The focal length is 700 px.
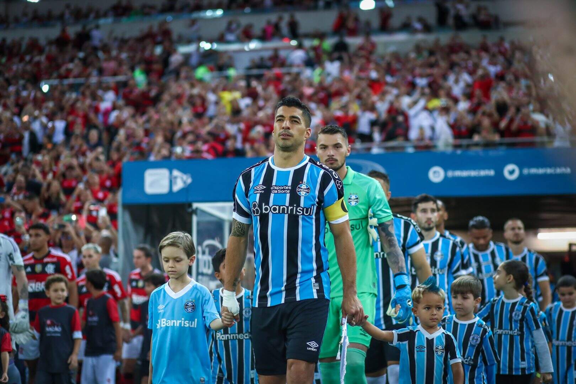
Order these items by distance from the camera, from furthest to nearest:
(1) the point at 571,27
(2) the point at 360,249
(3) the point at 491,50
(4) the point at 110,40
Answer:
(4) the point at 110,40
(3) the point at 491,50
(2) the point at 360,249
(1) the point at 571,27

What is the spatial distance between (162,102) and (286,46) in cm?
619

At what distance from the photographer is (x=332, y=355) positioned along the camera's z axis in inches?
194

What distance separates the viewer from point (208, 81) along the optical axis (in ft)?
65.8

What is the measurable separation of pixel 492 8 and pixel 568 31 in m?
18.3

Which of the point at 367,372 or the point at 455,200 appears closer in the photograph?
the point at 367,372

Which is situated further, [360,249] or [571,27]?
[360,249]

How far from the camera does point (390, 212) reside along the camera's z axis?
18.1ft

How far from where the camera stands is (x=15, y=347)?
7512 mm

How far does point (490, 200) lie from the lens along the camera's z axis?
12.8m

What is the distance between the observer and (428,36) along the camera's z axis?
882 inches

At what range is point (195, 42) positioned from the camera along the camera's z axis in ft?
80.8

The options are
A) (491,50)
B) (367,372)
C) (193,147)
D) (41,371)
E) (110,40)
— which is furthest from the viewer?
(110,40)

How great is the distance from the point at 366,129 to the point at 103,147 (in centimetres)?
619

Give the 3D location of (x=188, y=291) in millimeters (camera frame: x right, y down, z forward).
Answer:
(-794, 797, 5586)

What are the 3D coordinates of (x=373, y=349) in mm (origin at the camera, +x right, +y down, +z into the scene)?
(799, 1470, 6508)

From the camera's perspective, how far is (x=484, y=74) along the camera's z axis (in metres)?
16.7

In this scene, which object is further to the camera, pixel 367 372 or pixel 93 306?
pixel 93 306

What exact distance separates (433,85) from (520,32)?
1170cm

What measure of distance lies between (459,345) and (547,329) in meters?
1.34

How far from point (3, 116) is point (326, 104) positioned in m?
8.43

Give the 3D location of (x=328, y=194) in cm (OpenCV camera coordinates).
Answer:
(25, 2, 433)

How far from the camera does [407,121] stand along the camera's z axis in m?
15.0
